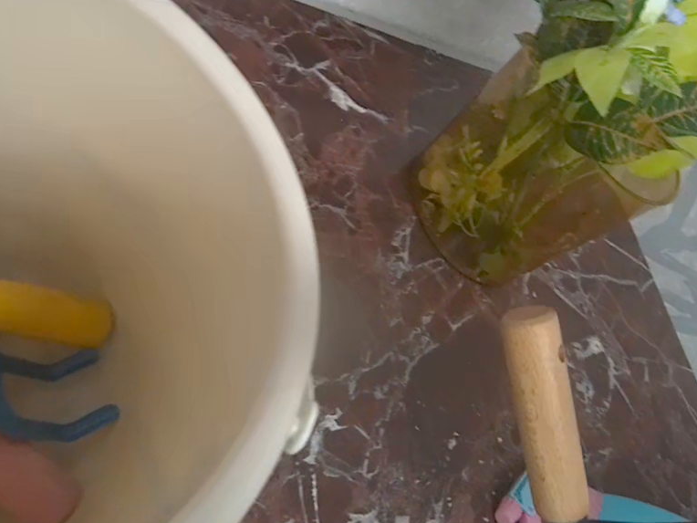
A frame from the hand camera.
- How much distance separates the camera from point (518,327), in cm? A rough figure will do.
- 25 centimetres
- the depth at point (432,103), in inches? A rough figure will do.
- 25 inches
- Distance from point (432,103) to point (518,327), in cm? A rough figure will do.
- 43 centimetres
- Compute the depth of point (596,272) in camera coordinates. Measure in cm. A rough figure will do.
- 68 centimetres
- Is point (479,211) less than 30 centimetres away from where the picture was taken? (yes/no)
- No
